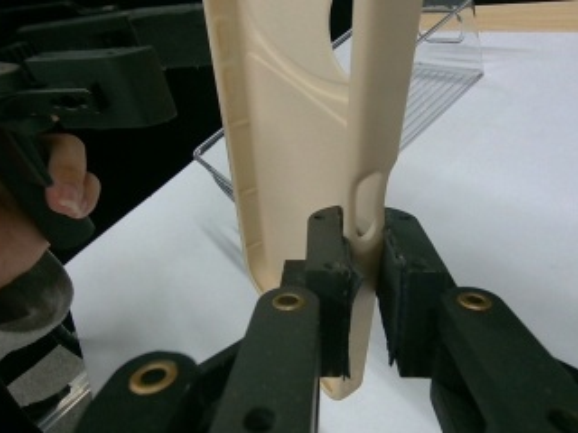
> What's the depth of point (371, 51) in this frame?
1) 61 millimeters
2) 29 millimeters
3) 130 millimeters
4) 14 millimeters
1
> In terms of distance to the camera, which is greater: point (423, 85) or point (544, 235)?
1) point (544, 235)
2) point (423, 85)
2
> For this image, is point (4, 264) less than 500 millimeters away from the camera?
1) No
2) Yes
2
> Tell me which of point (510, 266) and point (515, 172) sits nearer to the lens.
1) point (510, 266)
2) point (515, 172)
1
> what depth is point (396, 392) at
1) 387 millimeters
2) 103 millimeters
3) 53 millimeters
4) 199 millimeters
4
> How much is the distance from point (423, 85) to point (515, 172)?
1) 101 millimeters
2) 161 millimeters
2
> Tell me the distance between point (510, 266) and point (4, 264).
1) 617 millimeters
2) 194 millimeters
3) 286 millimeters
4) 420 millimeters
3
